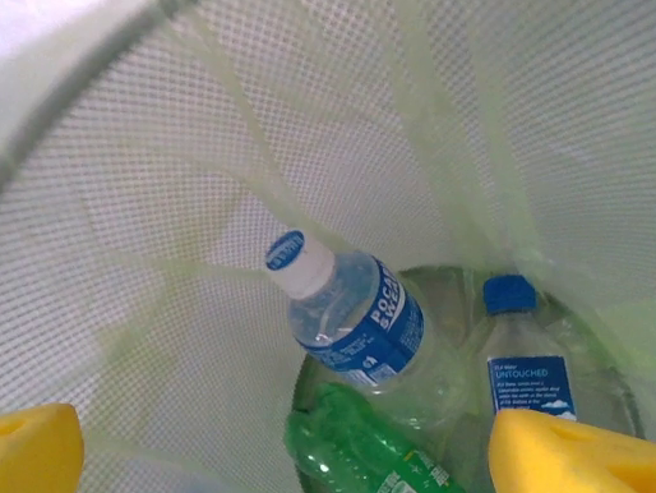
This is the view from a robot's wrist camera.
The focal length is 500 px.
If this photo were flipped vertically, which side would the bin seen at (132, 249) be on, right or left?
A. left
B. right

A. left

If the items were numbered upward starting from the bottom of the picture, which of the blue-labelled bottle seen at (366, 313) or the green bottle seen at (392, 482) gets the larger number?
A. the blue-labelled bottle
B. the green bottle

A. the blue-labelled bottle

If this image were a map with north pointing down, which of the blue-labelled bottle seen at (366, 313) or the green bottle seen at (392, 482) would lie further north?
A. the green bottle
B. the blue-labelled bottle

A. the green bottle

